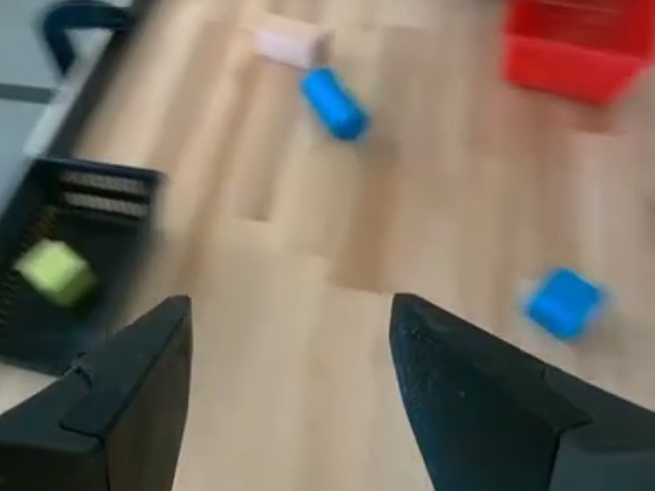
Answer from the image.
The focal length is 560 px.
Which of the light green cube located at 54,267 or the blue cube located at 567,299 could be slid right, as the camera sees it, without getting any closer to the other?
the blue cube
From the camera's view, is the claim 'the light green cube located at 54,267 is not left of the blue cube located at 567,299' mistaken?
yes
Counting pixel columns from the left edge, does the black bin located at 83,203 come after the middle column?
no
To retreat from the black bin located at 83,203, should a gripper at the image's centre head right or left in the picture?
right
